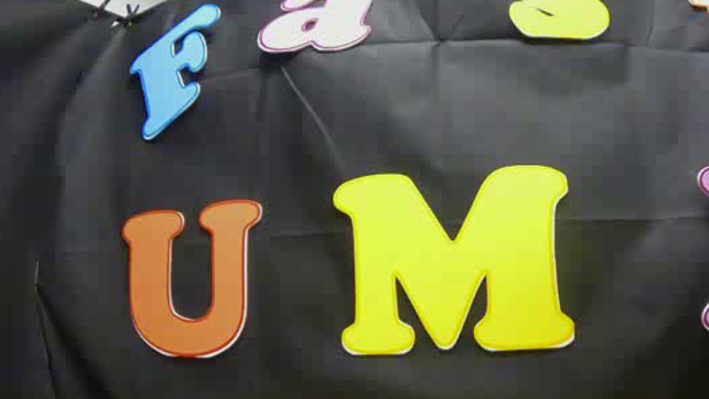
A string stretched from the surface at (692, 340) to the surface at (191, 229) would measure 82.9 centimeters.
A string stretched from the surface at (395, 317) to the surface at (442, 270) would measure 9.9 centimeters.
A string stretched from the surface at (343, 147) to the surface at (622, 161) would measure 41.8 centimeters.
Seen from the camera, the surface at (191, 229) lies at a depth of 70.9 centimeters.
The depth of the surface at (653, 268) is 47.4 centimeters.
The picture puts the surface at (343, 147) at a depth of 66.2 centimeters.
The surface at (692, 340) appears at a camera distance of 43.1 centimeters.
